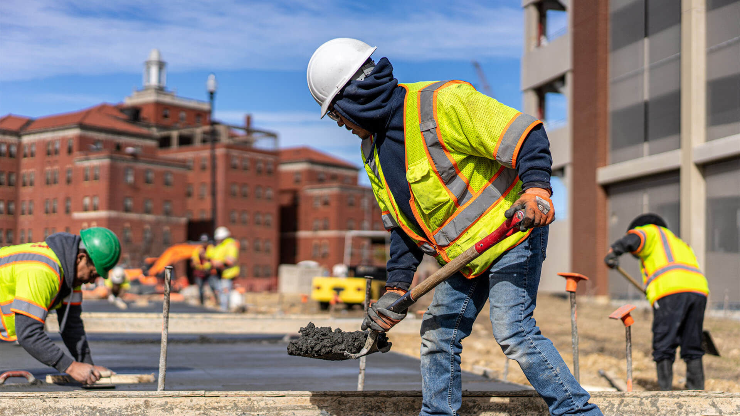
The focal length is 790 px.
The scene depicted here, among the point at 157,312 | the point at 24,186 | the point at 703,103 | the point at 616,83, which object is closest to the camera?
the point at 157,312

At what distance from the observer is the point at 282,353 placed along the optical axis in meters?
9.38

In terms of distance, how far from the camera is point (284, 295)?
5291 cm

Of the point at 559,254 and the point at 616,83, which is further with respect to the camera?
the point at 559,254

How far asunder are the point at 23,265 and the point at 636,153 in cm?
2720

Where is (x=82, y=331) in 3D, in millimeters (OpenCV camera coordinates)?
(-2152, 928, 5910)

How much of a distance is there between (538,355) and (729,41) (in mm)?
23691

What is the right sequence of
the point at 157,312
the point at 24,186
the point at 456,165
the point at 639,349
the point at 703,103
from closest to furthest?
the point at 456,165 < the point at 639,349 < the point at 157,312 < the point at 703,103 < the point at 24,186

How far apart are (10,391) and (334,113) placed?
3.17 m

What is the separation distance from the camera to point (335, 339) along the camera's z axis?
3971 mm

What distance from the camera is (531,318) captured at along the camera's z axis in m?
3.66

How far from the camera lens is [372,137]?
3926mm

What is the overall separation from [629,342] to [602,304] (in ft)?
88.7

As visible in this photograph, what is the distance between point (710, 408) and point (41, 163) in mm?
70847

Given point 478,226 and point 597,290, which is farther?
point 597,290

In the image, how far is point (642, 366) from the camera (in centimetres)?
1141

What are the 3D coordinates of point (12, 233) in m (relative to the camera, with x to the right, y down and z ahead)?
(-26.02, 1.84, 57.38)

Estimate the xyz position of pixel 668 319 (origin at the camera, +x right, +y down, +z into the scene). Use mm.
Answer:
(2858, 1063, 7547)

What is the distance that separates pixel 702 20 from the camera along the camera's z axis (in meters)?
25.3

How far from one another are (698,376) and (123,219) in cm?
6808

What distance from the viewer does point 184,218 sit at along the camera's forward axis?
7681 centimetres

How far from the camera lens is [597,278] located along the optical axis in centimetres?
3266
